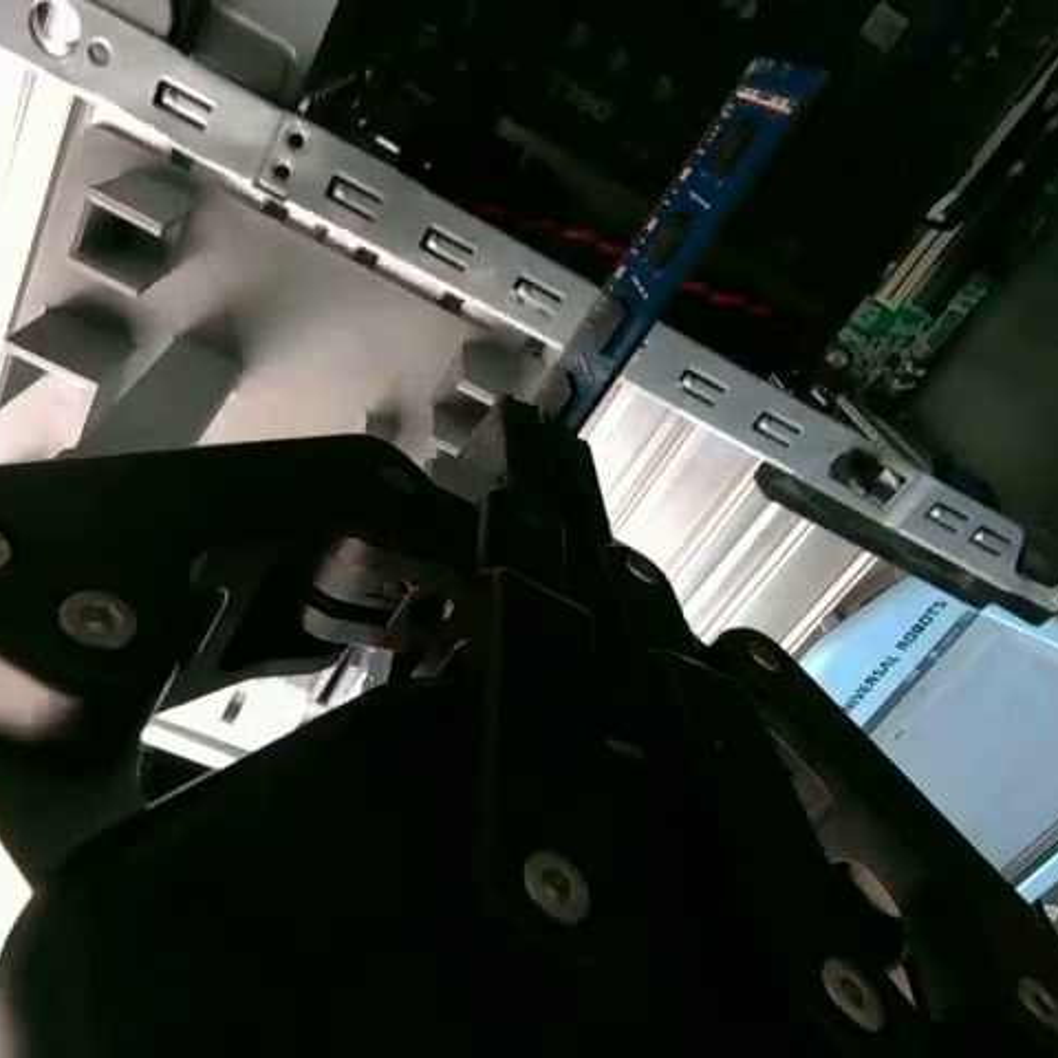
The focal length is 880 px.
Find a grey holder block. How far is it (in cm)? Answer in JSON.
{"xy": [135, 214], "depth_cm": 30.6}
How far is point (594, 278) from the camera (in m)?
0.20
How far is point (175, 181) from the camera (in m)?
0.34
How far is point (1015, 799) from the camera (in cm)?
48.2
